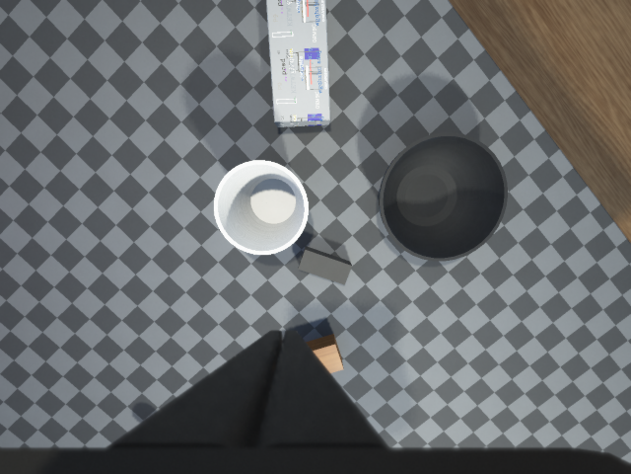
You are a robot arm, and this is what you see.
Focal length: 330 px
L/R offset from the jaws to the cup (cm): left 4.4
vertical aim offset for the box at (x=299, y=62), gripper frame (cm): up 14.9
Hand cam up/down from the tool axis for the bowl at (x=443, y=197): up
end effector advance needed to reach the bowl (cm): 23.6
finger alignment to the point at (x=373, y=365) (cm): right 7.6, then down 15.7
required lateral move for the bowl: right
